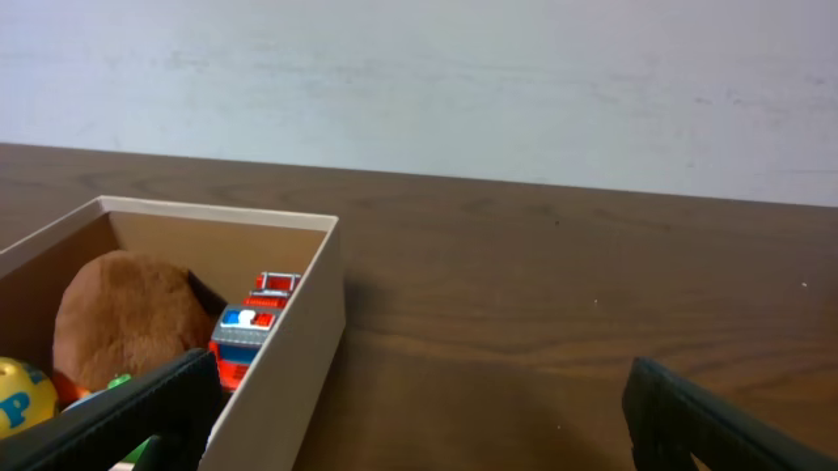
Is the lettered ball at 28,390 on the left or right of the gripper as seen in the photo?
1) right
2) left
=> 2) left
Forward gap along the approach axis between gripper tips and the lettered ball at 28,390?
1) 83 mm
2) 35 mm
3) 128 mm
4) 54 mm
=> 1) 83 mm
